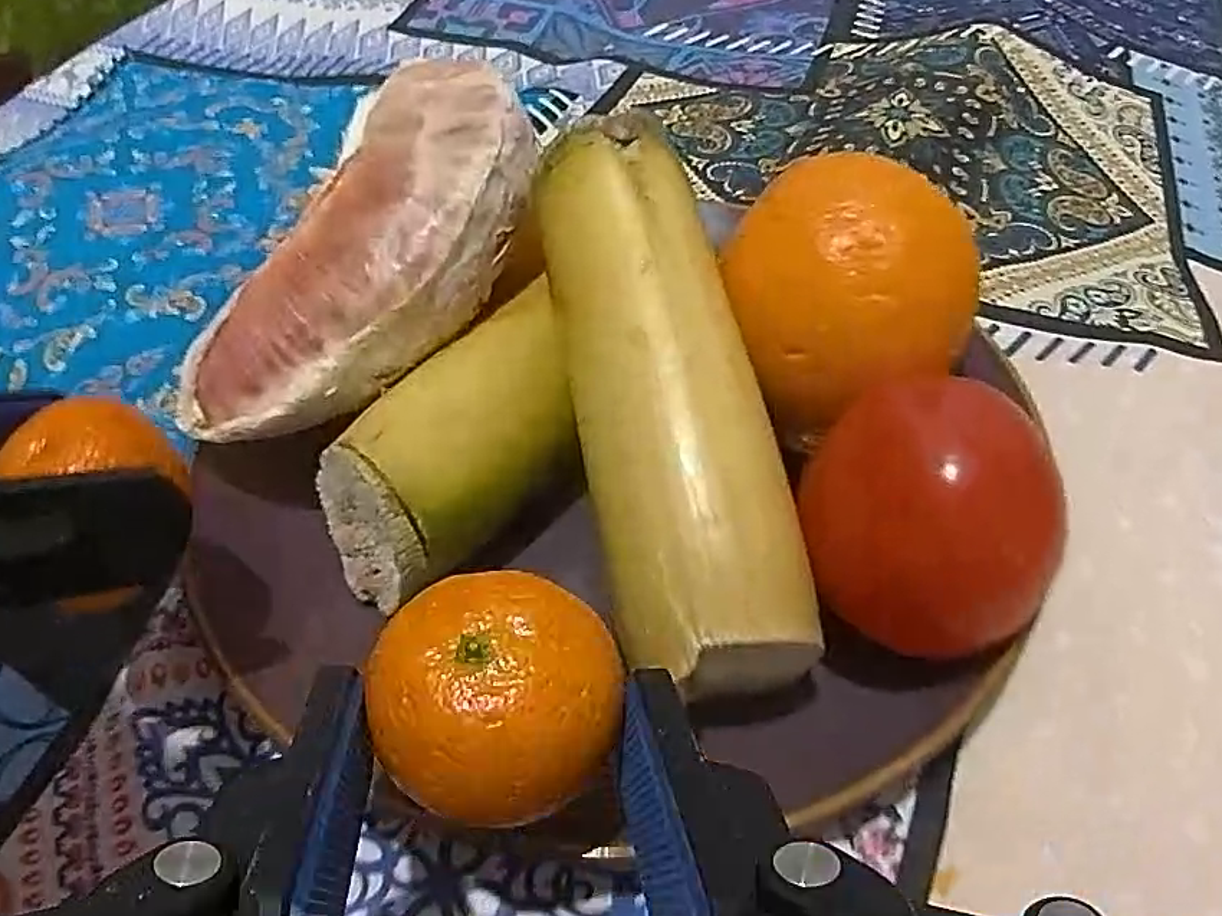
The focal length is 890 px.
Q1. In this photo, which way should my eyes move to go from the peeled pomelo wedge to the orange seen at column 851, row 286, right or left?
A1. Right.

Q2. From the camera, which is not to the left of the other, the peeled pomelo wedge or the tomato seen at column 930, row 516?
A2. The tomato.

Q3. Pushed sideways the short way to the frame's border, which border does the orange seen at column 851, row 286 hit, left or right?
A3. Right.

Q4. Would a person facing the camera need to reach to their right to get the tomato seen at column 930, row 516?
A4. No.

